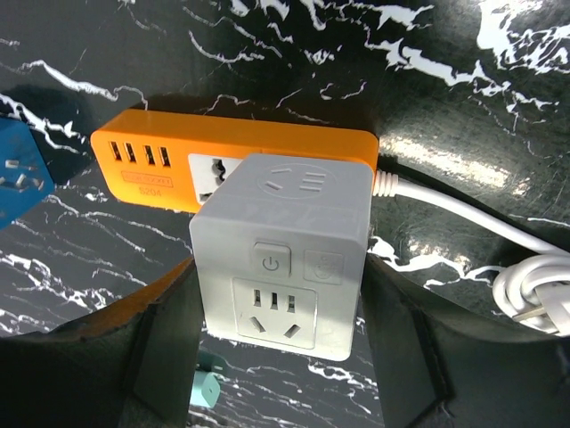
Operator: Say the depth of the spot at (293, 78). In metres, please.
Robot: 0.177 metres.
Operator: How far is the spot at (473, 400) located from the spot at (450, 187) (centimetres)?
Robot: 15.0 centimetres.
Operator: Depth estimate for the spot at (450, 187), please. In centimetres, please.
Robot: 19.1 centimetres.
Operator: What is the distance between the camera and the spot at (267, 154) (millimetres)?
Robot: 155 millimetres.
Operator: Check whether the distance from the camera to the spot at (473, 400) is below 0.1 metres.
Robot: Yes.
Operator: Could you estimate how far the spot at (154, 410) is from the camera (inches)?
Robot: 3.4 inches.
